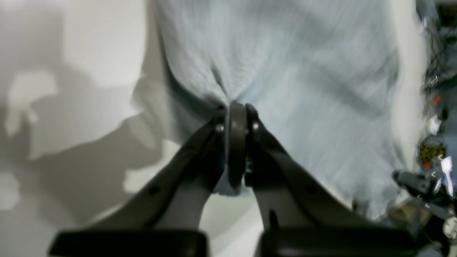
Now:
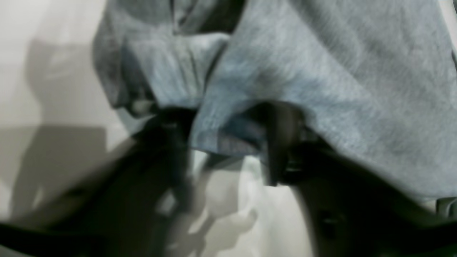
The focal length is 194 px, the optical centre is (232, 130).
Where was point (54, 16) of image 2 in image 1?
[93, 78]
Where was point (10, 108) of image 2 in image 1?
[71, 140]
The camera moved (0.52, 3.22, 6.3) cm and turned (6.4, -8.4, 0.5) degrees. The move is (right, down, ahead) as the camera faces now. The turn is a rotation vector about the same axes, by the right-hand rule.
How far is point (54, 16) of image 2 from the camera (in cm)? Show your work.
In image 1: (93, 78)
Lens distortion: small
With the camera's turn undone = (93, 78) rotated by (-6.4, 8.4, -0.5) degrees = (134, 105)
Shift in y = 105 - 16 = 89 px
Pixels from centre = 105 - 130 = -25 px
Depth = (focal length * move down - pixels from centre * move ahead) / shift = (194 * 3.22 - (-25) * 6.3) / 89 = (624.68 - (-157.5)) / 89 = 782.18 / 89 = 8.8 cm
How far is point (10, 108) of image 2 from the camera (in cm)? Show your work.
In image 1: (71, 140)
Lens distortion: too large to triangulate
Estimated depth ~ 8.0 cm
